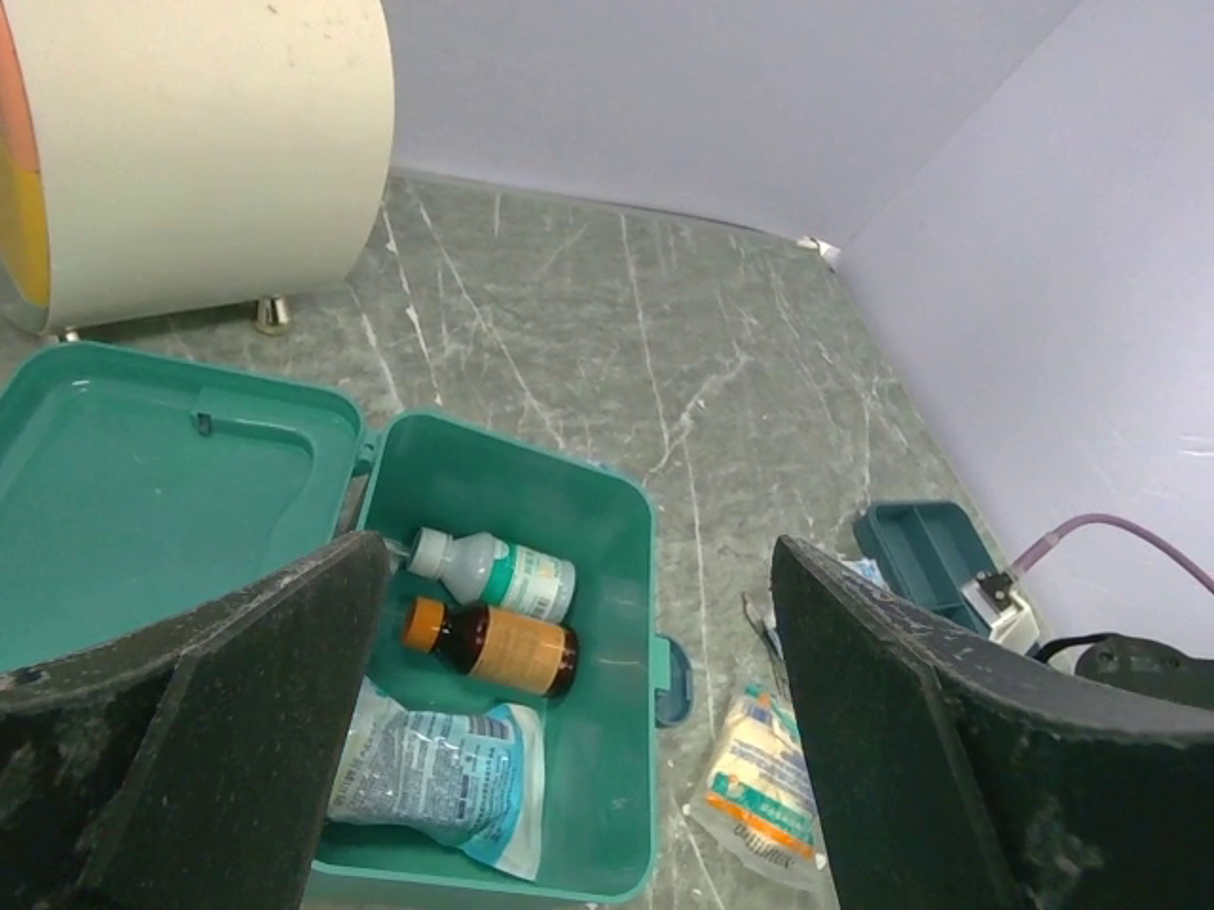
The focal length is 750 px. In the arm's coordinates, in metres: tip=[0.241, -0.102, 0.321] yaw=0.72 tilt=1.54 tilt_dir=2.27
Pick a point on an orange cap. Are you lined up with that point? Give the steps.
Orange cap: at (423, 626)
Spot straight below the gripper: (315, 833)
Gap right in the image ≈ 0.027 m
Gap up in the image ≈ 0.102 m
Image right, in the arm's axes = (cos(yaw), sin(yaw)) = (cos(0.72), sin(0.72)) = (0.752, 0.659)
Image up, in the arm's axes = (-sin(yaw), cos(yaw)) = (-0.659, 0.752)
Move = gap right × image right + gap up × image up = 0.027 × (0.752, 0.659) + 0.102 × (-0.659, 0.752) = (-0.047, 0.094) m
Goal = tip + move = (0.241, -0.102) + (-0.047, 0.094) = (0.194, -0.008) m
Distance to move = √((-0.047)² + 0.094²) = 0.105 m
Lined up (within 0.02 m)? 0.105 ≥ 0.02, so no
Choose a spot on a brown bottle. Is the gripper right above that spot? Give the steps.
Brown bottle: at (507, 649)
Spot straight below the gripper: (315, 833)
Gap right in the image ≈ 0.075 m
Gap up in the image ≈ 0.096 m
Image right, in the arm's axes = (cos(yaw), sin(yaw)) = (cos(0.72), sin(0.72)) = (0.752, 0.659)
Image up, in the arm's axes = (-sin(yaw), cos(yaw)) = (-0.659, 0.752)
Move = gap right × image right + gap up × image up = 0.075 × (0.752, 0.659) + 0.096 × (-0.659, 0.752) = (-0.007, 0.122) m
Goal = tip + move = (0.241, -0.102) + (-0.007, 0.122) = (0.234, 0.020) m
Distance to move = √((-0.007)² + 0.122²) = 0.122 m
Lined up (within 0.02 m)? 0.122 ≥ 0.02, so no
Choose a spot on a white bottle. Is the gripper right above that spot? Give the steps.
White bottle: at (486, 569)
Spot straight below the gripper: (315, 833)
Gap right in the image ≈ 0.058 m
Gap up in the image ≈ 0.143 m
Image right, in the arm's axes = (cos(yaw), sin(yaw)) = (cos(0.72), sin(0.72)) = (0.752, 0.659)
Image up, in the arm's axes = (-sin(yaw), cos(yaw)) = (-0.659, 0.752)
Move = gap right × image right + gap up × image up = 0.058 × (0.752, 0.659) + 0.143 × (-0.659, 0.752) = (-0.051, 0.146) m
Goal = tip + move = (0.241, -0.102) + (-0.051, 0.146) = (0.190, 0.044) m
Distance to move = √((-0.051)² + 0.146²) = 0.155 m
Lined up (within 0.02 m)? 0.155 ≥ 0.02, so no
